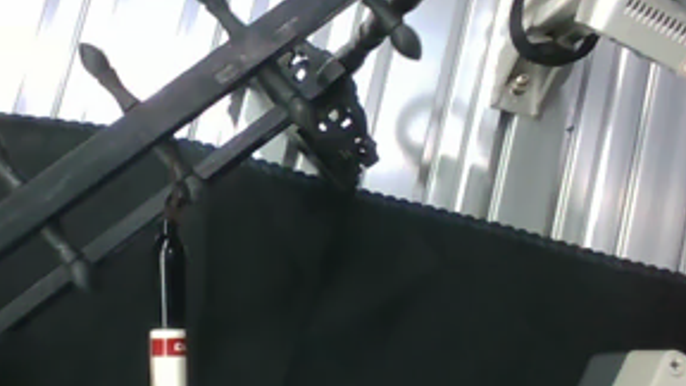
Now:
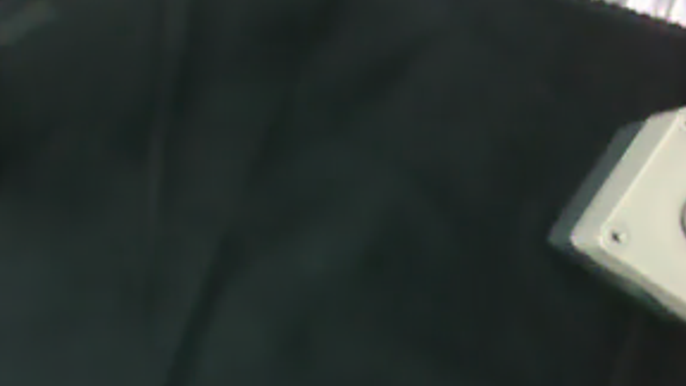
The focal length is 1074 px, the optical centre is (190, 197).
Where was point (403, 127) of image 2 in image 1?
[407, 365]
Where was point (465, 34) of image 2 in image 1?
[452, 277]
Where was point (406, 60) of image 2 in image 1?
[403, 304]
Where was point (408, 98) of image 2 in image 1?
[408, 338]
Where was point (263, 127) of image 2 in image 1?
[281, 373]
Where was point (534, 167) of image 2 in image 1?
out of view
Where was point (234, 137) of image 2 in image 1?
[255, 384]
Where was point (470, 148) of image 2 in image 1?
[467, 381]
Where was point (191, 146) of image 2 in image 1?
out of view
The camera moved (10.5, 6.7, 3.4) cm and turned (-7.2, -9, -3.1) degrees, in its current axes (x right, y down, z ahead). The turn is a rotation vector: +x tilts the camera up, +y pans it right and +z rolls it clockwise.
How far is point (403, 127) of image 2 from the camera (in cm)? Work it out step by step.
Match in image 1: (407, 365)
Lens distortion: small
With the camera's turn undone = (407, 365) rotated by (7.2, 9, 3.1) degrees = (580, 249)
Shift in x = 580 - 403 = 177 px
Pixels from centre = 580 - 190 = 390 px
Depth = (focal length · move right - pixels from centre · move ahead) / shift = (1074 · 10.5 - 390 · 3.4) / 177 = (11277 - 1326) / 177 = 9951 / 177 = 56.2 cm
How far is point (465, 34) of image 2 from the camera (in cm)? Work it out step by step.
Match in image 1: (452, 277)
Lens distortion: small
With the camera's turn undone = (452, 277) rotated by (7.2, 9, 3.1) degrees = (637, 162)
Shift in x = 637 - 465 = 172 px
Pixels from centre = 637 - 190 = 447 px
Depth = (focal length · move right - pixels from centre · move ahead) / shift = (1074 · 10.5 - 447 · 3.4) / 172 = (11277 - 1519.8) / 172 = 9757.2 / 172 = 56.7 cm
